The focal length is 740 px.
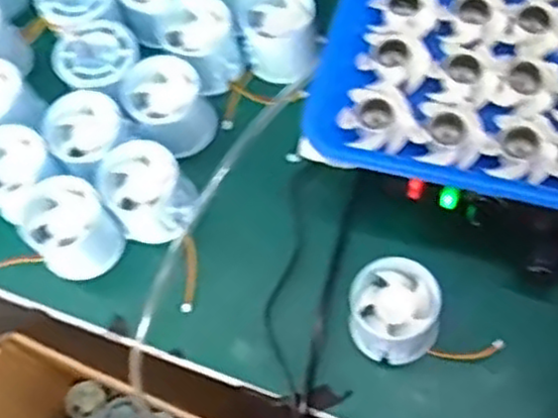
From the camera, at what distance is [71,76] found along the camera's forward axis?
20.70 inches

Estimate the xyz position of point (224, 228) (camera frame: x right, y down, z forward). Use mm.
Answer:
(-38, 14, 525)

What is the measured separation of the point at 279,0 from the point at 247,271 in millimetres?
200

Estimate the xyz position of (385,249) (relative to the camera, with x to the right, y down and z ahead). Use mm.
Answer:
(73, 28, 494)

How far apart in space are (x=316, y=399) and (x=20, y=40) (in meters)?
0.352

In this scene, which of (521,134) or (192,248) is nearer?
(521,134)

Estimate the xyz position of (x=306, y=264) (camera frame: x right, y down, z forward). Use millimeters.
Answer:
(19, 38, 502)

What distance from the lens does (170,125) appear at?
0.512m

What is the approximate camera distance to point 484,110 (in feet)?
1.470

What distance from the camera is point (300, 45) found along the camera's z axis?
53.8 cm

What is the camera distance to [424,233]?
48.8 cm

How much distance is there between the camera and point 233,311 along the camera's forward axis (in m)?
0.491

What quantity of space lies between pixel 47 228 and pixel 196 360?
129 mm

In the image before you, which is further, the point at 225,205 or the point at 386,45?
the point at 225,205

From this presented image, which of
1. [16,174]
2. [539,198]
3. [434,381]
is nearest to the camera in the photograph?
[539,198]

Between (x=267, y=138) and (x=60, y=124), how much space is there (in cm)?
14.5

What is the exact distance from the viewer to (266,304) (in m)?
0.491

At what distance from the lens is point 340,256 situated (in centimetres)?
50.8

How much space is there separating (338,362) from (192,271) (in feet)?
0.389

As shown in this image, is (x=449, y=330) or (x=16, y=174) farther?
(x=16, y=174)

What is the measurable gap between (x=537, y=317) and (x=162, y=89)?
11.75 inches

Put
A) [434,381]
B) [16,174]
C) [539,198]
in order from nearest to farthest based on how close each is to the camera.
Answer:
[539,198] < [434,381] < [16,174]

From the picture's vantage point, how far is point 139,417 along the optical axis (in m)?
0.994
